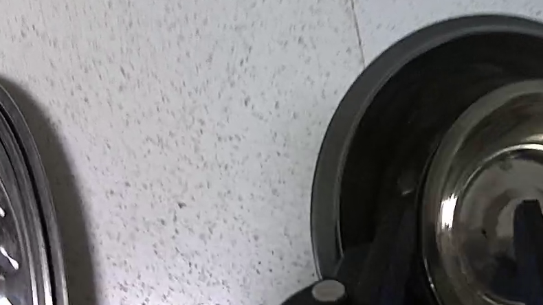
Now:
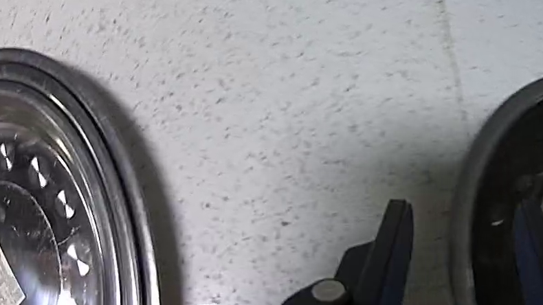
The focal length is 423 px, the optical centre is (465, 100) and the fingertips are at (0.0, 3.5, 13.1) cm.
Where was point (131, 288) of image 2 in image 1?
[44, 280]
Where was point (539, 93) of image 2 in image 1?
[434, 38]
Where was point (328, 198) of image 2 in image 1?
[222, 176]
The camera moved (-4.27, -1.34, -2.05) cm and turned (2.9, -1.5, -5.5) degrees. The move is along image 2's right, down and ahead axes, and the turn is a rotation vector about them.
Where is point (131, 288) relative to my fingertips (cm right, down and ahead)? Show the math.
In image 1: (44, 280)
Lens distortion: too large to triangulate
Depth by eye ≈ 11.4 cm
Right of the camera ≈ -13.0 cm
Down from the camera ≈ 7.3 cm
Offset = (right, down, depth) − fingertips = (-13.0, 7.3, 11.4) − (0.0, 3.5, 13.1) = (-13.0, 3.8, -1.7) cm
Would the fingertips close on that exact spot? no
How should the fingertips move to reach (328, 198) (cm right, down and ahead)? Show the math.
In image 1: (222, 176)
Lens distortion: too large to triangulate
Depth by eye ≈ 18.4 cm
Right of the camera ≈ -6.3 cm
Down from the camera ≈ 4.5 cm
Offset = (right, down, depth) − fingertips = (-6.3, 4.5, 18.4) − (0.0, 3.5, 13.1) = (-6.3, 1.0, 5.3) cm
Would the fingertips close on that exact spot? no
